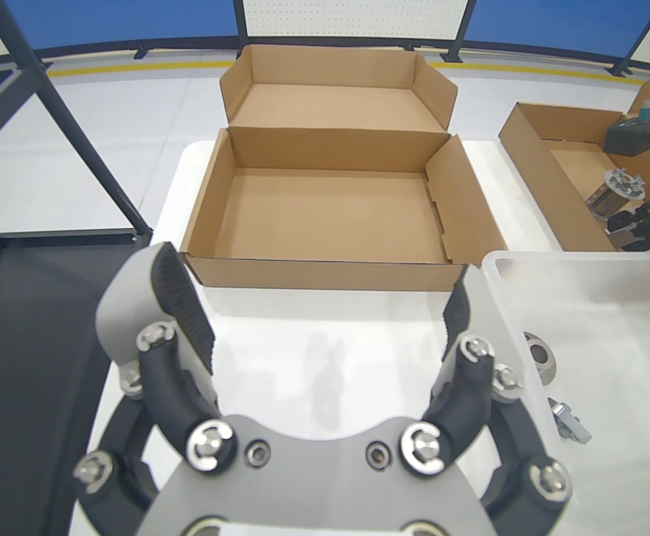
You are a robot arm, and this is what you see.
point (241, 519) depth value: 5.4 cm
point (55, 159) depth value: 126.5 cm
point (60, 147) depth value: 131.0 cm
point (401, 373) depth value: 29.4 cm
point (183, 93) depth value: 159.2 cm
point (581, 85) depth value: 178.9 cm
